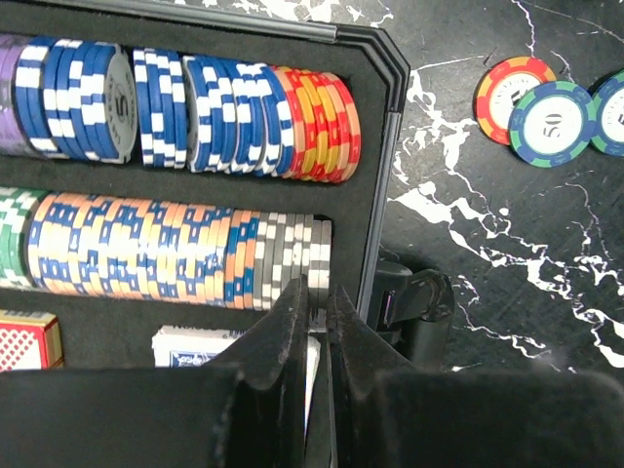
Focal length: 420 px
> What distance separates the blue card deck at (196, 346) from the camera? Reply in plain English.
I'd say 17.0 cm.
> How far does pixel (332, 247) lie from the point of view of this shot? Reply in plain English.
Somewhere near 16.5 cm.
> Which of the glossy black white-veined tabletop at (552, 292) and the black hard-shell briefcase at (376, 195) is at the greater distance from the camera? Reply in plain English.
Looks like the glossy black white-veined tabletop.
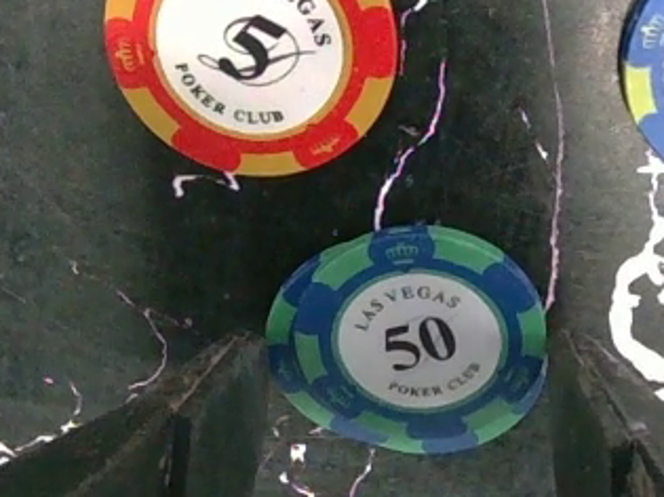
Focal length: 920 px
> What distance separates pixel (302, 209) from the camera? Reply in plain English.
I'd say 14.5 cm.
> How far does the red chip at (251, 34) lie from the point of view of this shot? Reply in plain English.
Somewhere near 12.7 cm.
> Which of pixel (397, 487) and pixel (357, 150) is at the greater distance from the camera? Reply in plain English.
Looks like pixel (397, 487).
